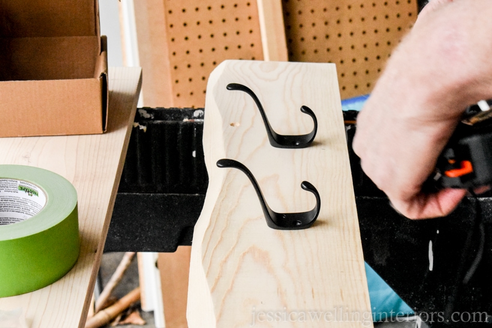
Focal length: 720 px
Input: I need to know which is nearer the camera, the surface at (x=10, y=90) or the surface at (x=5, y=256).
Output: the surface at (x=5, y=256)
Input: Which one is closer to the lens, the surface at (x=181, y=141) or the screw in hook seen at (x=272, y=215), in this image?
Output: the screw in hook seen at (x=272, y=215)
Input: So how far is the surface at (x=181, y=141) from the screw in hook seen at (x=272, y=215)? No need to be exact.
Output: ~9 inches
